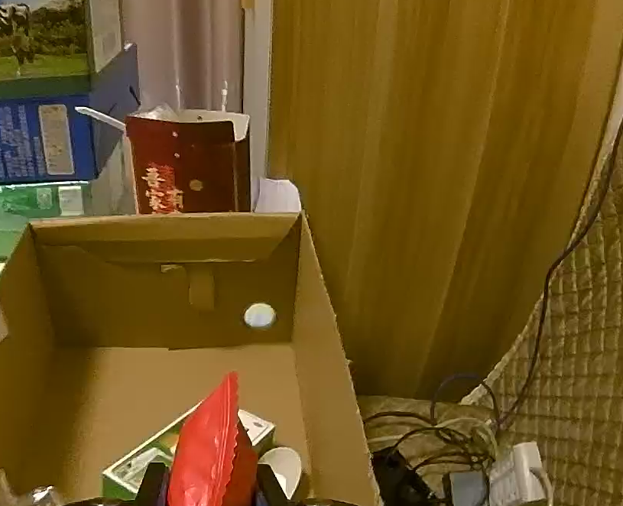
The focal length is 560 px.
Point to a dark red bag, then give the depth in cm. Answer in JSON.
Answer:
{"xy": [191, 169], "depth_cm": 50.0}

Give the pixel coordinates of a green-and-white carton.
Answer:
(149, 455)

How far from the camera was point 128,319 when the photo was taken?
0.453 meters

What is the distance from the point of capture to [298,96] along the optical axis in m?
0.715

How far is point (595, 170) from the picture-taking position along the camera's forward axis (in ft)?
2.631

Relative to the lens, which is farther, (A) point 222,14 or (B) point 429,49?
(A) point 222,14

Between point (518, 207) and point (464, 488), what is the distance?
0.412 meters

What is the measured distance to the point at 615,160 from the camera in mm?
659

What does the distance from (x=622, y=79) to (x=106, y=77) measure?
2.256ft

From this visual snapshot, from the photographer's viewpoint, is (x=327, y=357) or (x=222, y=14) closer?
(x=327, y=357)

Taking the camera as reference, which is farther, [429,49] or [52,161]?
[429,49]

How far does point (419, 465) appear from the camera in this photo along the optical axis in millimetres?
756

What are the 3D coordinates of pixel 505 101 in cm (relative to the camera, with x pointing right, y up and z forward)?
(27.0, 21.2, 73.9)

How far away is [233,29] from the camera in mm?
1385

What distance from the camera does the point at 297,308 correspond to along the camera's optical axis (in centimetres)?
46.2

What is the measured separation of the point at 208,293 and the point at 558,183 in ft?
1.983

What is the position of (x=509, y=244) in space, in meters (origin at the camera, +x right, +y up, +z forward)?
(0.312, 0.021, 0.865)

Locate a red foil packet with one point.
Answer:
(212, 471)

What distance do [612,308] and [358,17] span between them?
47.2cm

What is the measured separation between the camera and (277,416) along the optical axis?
42.7 centimetres

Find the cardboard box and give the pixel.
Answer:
[317, 303]
